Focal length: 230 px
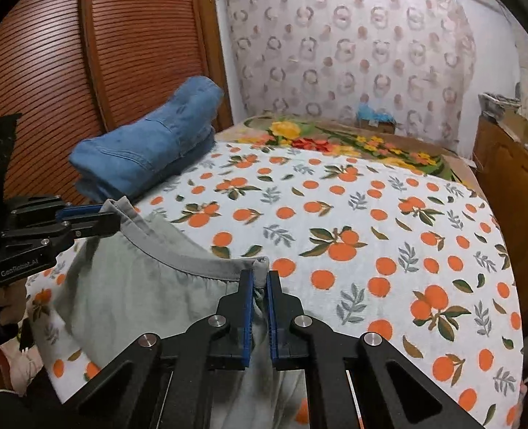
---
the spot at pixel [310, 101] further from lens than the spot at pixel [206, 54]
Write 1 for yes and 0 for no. 1
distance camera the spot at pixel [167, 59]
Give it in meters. 0.863
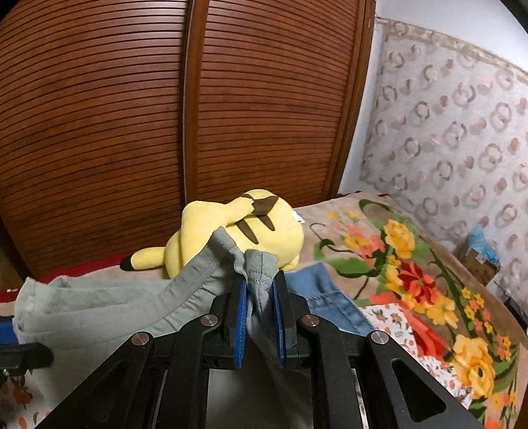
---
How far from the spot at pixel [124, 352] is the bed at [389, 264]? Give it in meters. 0.858
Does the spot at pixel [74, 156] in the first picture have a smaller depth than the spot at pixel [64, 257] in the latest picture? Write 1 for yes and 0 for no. 1
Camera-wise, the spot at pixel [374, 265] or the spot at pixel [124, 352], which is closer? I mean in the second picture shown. spot at pixel [124, 352]
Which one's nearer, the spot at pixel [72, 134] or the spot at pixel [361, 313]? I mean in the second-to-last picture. spot at pixel [361, 313]
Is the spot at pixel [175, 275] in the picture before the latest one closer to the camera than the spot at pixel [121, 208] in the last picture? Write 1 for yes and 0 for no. 1
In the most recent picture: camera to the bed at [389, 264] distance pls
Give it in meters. 0.740
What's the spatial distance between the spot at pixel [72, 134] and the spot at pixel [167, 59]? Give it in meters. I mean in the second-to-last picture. 0.577
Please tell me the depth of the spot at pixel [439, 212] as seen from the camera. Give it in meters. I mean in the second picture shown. 1.355
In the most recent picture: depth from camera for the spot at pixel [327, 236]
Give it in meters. 0.788
